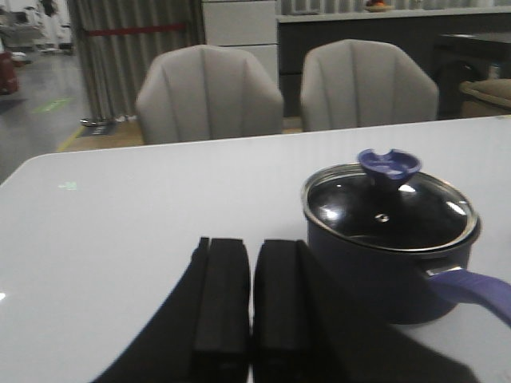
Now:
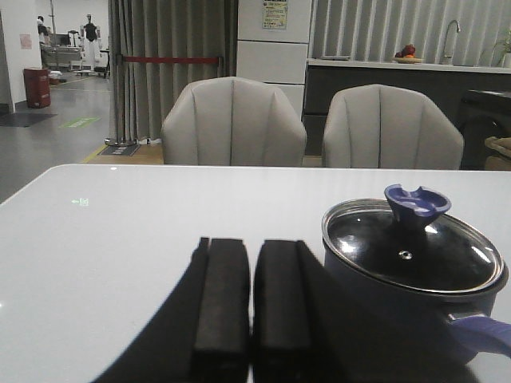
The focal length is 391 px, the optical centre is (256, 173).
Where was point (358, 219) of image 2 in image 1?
[337, 185]
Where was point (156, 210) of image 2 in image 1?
[140, 194]
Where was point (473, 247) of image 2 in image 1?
[447, 202]
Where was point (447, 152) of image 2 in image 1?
[423, 103]
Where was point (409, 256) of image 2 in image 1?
[385, 219]
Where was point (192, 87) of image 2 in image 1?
[160, 60]
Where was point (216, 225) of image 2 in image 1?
[202, 203]
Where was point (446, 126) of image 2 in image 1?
[420, 76]
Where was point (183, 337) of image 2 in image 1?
on the gripper
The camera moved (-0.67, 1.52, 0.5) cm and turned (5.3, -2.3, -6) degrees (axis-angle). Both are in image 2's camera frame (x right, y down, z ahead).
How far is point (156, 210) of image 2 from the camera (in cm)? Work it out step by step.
Match in image 1: (140, 194)
Lens distortion: small
With the camera's turn undone = (140, 194) rotated by (-5.3, 2.3, 6) degrees = (153, 219)
Disparity in y = 219 - 210 = 9 px, too small to triangulate
Depth ≈ 65.7 cm
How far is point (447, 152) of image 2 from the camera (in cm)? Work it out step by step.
Match in image 1: (423, 103)
Lens distortion: small
With the camera's turn undone = (423, 103) rotated by (-5.3, 2.3, 6) degrees = (445, 158)
Disparity in y = 158 - 152 = 6 px, too small to triangulate
Depth ≈ 133.6 cm
